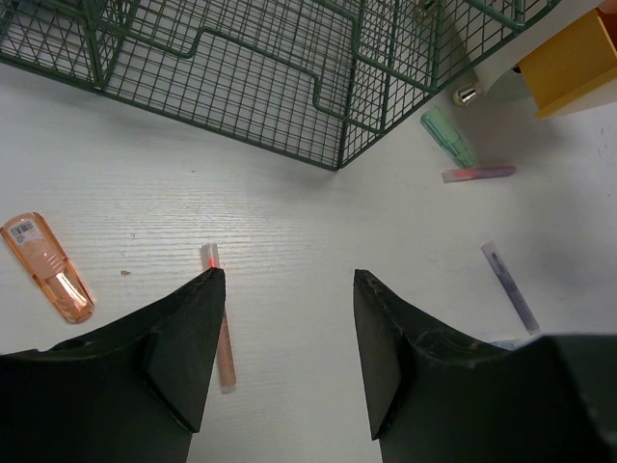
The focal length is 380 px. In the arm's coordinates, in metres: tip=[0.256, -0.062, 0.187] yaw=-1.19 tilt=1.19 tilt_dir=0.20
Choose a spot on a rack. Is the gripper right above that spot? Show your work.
Rack: pixel (217, 76)
Where the gripper would land: (207, 309)
Gap right in the image ≈ -0.006 m, after correcting for the viewing angle (in raw pixels, the point is right of the landing spot)
Gap up in the image ≈ 0.216 m
Image right, in the arm's axes = (cos(yaw), sin(yaw)) = (cos(-1.19), sin(-1.19)) = (0.372, -0.928)
Image up, in the arm's axes = (-sin(yaw), cos(yaw)) = (0.928, 0.372)
Move = gap right · image right + gap up · image up = -0.006 · (0.372, -0.928) + 0.216 · (0.928, 0.372) = (0.198, 0.086) m
New position = tip + move = (0.256, -0.062) + (0.198, 0.086) = (0.454, 0.024) m
Distance to move = √(0.198² + 0.086²) = 0.216 m
Lined up (within 0.02 m)? 0.216 ≥ 0.02, so no
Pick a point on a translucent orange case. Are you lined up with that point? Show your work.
Translucent orange case: pixel (29, 235)
Where the gripper would land: (207, 309)
Gap right in the image ≈ -0.129 m
Gap up in the image ≈ 0.045 m
Image right, in the arm's axes = (cos(yaw), sin(yaw)) = (cos(-1.19), sin(-1.19)) = (0.372, -0.928)
Image up, in the arm's axes = (-sin(yaw), cos(yaw)) = (0.928, 0.372)
Move = gap right · image right + gap up · image up = -0.129 · (0.372, -0.928) + 0.045 · (0.928, 0.372) = (-0.006, 0.136) m
New position = tip + move = (0.256, -0.062) + (-0.006, 0.136) = (0.250, 0.074) m
Distance to move = √((-0.006)² + 0.136²) = 0.136 m
Lined up (within 0.02 m)? 0.136 ≥ 0.02, so no
